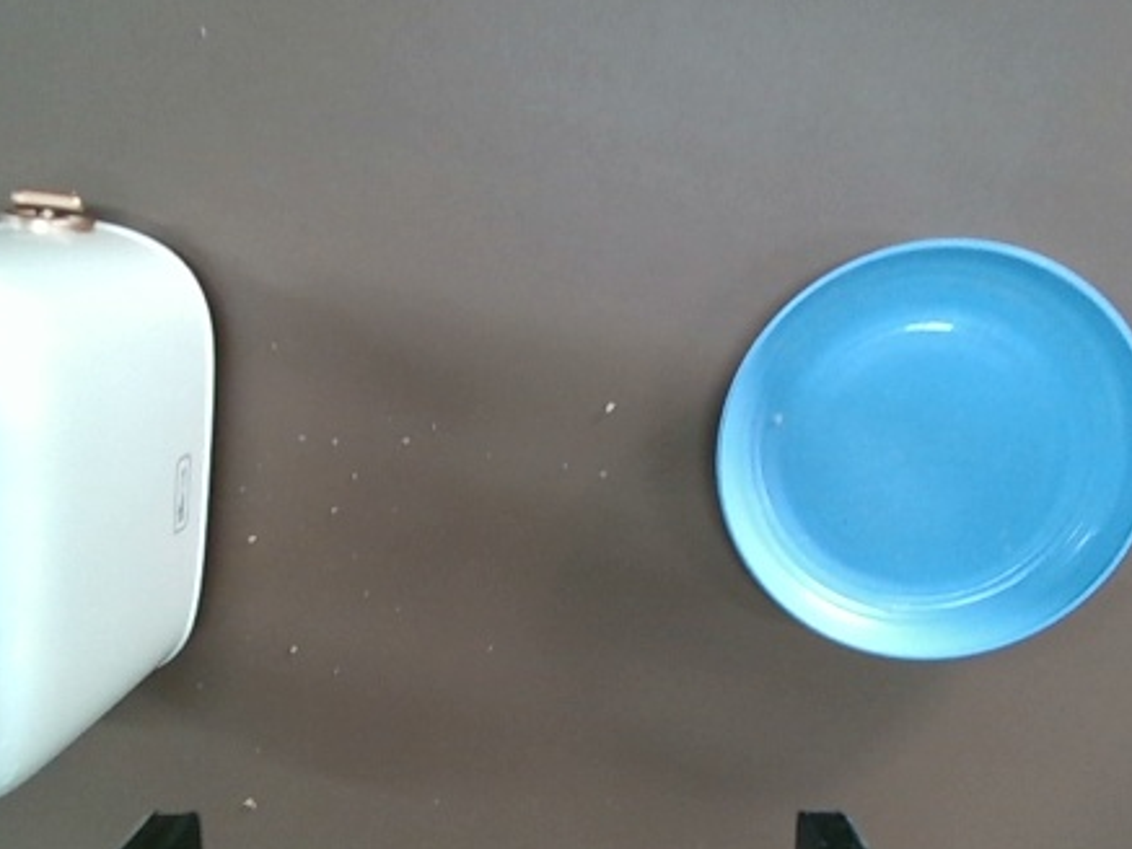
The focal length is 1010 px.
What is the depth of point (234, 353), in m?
0.500
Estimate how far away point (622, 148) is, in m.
0.461
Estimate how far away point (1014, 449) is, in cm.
47.1
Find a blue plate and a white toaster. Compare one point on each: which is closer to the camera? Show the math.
Blue plate: at (939, 430), depth ≈ 47.4 cm
White toaster: at (6, 371), depth ≈ 34.4 cm
Depths: 34.4 < 47.4
Answer: white toaster
